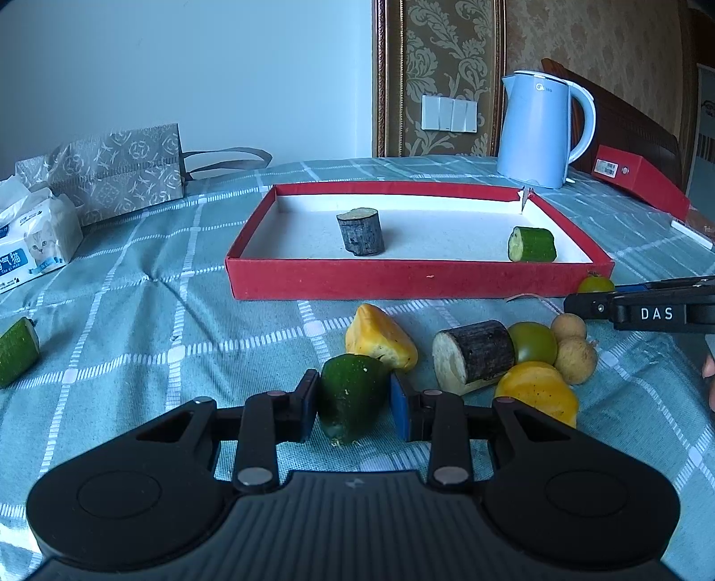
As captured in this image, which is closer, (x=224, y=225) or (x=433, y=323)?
(x=433, y=323)

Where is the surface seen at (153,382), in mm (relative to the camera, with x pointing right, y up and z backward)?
(-119, -50, -169)

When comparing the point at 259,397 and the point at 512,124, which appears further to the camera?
the point at 512,124

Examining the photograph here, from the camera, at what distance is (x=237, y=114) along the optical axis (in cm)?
62.8

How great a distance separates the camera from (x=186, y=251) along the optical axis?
30.5cm

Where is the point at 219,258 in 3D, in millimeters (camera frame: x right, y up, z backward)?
(-124, 36, -290)

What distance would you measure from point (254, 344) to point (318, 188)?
233mm

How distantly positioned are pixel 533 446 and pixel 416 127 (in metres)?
0.814

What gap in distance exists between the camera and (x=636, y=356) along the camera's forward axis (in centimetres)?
18.0

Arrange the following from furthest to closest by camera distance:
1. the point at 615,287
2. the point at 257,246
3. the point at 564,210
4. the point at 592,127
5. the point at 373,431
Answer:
the point at 592,127 → the point at 564,210 → the point at 257,246 → the point at 615,287 → the point at 373,431

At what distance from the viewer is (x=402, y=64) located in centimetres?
62.9

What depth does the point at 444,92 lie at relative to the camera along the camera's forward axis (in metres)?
0.707

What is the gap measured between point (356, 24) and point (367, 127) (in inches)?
10.64

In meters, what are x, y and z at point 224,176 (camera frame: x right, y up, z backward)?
(-0.235, 0.220, -0.546)

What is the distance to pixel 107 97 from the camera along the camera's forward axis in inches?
19.12

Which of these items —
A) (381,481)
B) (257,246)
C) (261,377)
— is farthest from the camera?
(257,246)

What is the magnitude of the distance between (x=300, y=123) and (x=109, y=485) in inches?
30.64

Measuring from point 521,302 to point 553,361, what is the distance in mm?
87

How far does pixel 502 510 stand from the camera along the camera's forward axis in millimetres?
48

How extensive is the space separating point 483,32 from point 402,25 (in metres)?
0.261

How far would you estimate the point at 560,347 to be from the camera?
16.9 centimetres

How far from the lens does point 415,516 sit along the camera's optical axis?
0.050 m

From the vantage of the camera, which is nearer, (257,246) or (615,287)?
(615,287)
